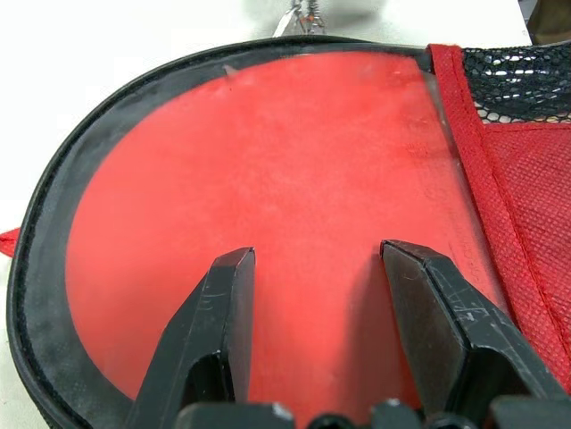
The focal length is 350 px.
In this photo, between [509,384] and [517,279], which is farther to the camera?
[517,279]

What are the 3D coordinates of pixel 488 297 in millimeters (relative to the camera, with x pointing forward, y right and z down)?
(95, 56, 22)

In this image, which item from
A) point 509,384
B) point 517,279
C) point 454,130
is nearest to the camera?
point 509,384

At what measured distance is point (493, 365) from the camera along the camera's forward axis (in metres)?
0.060

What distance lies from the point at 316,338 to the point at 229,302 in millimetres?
39

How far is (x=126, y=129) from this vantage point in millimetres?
149

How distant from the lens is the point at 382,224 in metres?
0.116

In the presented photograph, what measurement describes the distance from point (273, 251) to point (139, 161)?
0.224 ft

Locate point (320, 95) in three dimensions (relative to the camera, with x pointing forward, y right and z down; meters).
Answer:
(0.148, 0.015, -0.051)

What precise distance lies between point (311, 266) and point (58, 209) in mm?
97

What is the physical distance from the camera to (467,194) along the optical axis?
0.382 feet

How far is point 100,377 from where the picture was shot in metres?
0.099

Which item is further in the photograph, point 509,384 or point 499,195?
point 499,195

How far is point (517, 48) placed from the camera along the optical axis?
0.142m

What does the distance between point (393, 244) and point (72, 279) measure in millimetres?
104

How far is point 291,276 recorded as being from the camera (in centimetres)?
11.0

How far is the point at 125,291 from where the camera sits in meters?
0.114

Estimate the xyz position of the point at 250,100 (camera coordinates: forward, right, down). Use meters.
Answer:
(0.150, -0.015, -0.049)

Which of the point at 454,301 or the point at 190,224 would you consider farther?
the point at 190,224

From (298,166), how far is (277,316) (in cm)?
5.6

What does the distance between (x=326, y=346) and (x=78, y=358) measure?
72 mm

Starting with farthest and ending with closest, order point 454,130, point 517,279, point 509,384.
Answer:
point 454,130 → point 517,279 → point 509,384

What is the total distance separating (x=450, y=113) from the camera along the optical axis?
132 mm
